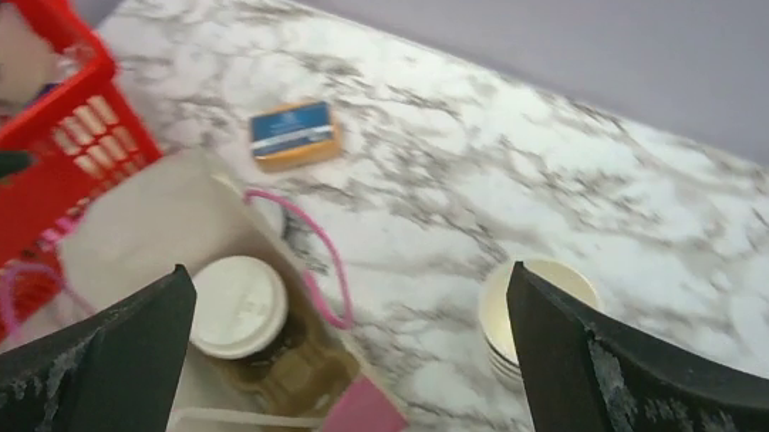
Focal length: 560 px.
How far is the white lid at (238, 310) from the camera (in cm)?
48.2
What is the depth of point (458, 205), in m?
0.638
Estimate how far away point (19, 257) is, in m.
0.574
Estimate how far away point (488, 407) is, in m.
0.536
